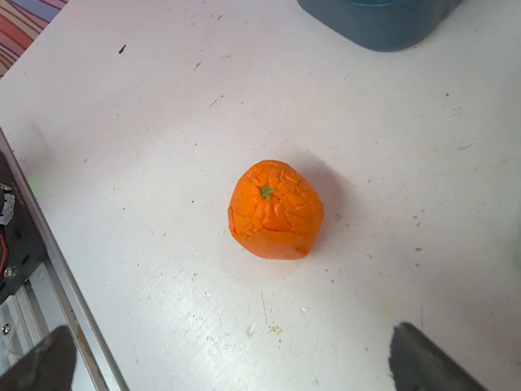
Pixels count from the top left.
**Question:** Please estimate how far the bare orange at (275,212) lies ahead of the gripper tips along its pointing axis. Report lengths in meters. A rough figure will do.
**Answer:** 0.11 meters

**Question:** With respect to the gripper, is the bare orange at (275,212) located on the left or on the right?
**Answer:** right

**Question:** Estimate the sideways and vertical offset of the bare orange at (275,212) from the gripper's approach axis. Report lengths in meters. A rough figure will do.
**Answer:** right 0.02 meters, down 0.03 meters

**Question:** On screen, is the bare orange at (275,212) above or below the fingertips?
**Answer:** above

